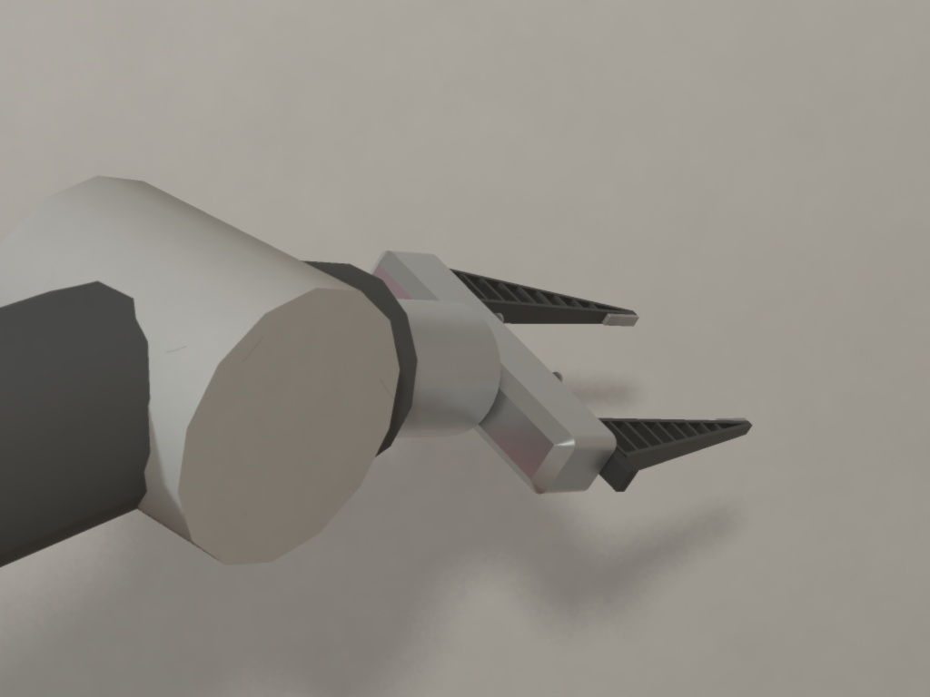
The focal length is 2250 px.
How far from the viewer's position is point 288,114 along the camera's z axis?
1023 mm

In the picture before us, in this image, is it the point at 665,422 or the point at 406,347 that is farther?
the point at 665,422

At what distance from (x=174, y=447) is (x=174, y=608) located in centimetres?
55.7

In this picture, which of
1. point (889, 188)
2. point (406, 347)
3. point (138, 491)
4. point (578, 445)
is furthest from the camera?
point (889, 188)

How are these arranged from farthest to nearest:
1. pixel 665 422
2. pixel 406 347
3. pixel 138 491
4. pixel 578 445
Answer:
pixel 665 422 → pixel 578 445 → pixel 406 347 → pixel 138 491

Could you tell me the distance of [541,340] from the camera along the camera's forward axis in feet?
3.60

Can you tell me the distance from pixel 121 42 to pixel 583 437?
1.138 ft

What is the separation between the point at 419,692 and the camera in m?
1.21

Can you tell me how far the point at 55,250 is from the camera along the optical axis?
665mm

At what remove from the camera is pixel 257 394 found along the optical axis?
25.11 inches

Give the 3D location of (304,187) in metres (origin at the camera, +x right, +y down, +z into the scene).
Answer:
(-0.074, -0.075, 1.043)

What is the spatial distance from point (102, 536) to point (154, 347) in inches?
20.65

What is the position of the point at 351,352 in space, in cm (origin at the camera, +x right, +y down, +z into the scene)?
(-3.4, 0.1, 66.3)

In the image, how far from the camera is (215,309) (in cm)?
63.3

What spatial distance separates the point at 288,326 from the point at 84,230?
76 millimetres

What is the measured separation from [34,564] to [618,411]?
1.007ft

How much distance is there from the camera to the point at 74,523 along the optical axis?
2.051 feet

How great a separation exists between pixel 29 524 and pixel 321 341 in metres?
0.10

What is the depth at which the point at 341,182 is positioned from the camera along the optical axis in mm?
1043

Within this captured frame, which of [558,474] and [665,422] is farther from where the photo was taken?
[665,422]

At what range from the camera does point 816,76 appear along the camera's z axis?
1.03m

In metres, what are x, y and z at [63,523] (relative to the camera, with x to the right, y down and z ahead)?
(-0.111, 0.048, 0.620)
